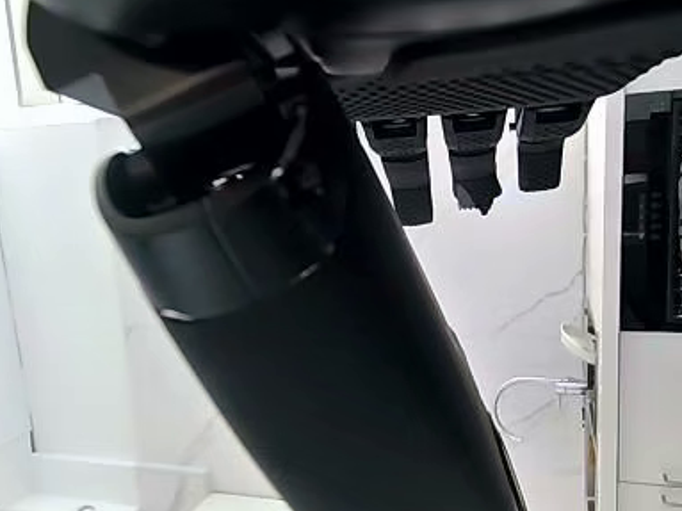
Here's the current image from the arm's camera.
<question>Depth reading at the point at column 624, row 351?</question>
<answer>118.1 centimetres</answer>
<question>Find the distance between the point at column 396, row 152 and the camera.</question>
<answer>15.0 centimetres</answer>
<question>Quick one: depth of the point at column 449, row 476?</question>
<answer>8.2 centimetres</answer>
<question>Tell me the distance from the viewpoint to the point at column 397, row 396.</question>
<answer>7.4 centimetres</answer>
